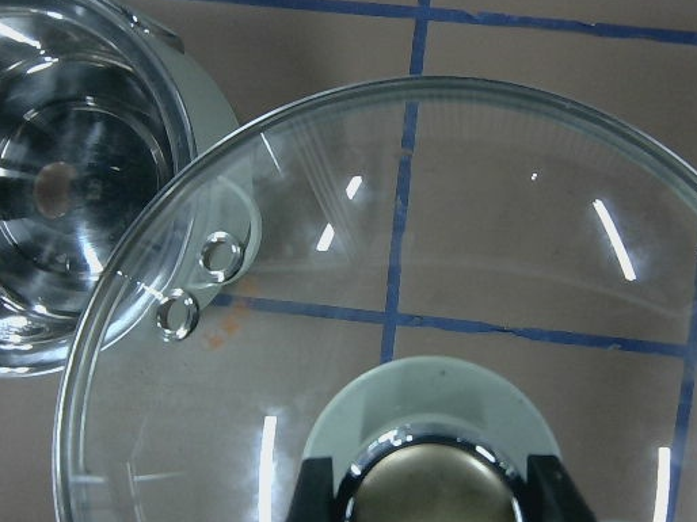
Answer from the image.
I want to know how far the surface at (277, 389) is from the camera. Around 16.0 in.
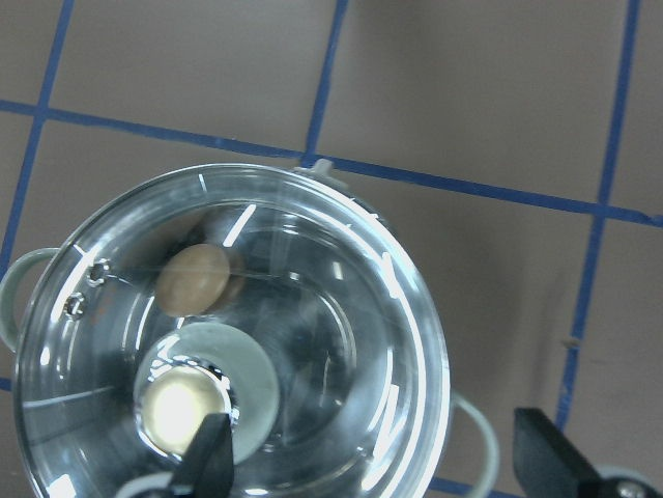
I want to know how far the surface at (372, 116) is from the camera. Around 15.8 in.
